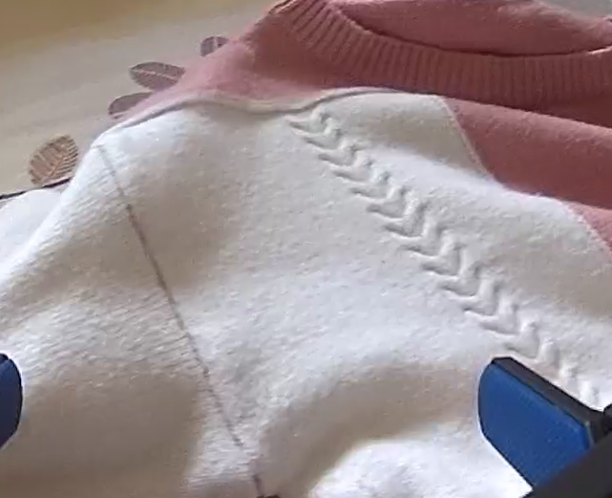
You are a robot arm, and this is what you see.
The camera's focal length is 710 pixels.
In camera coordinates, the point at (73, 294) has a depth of 7.6 in.
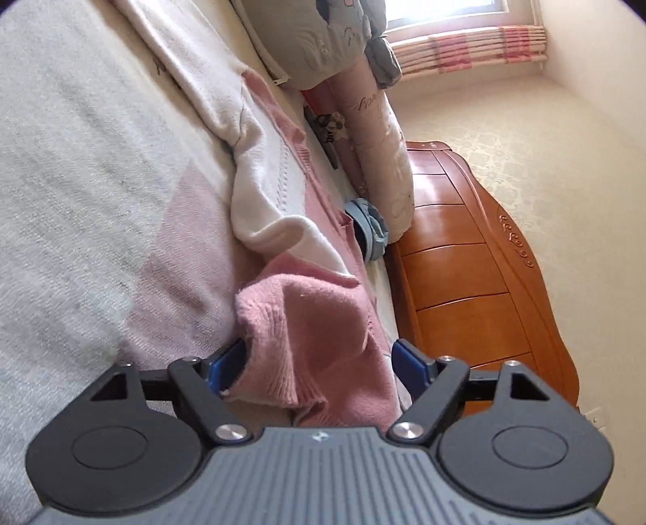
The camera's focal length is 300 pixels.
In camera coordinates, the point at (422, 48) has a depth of 69.7 in.
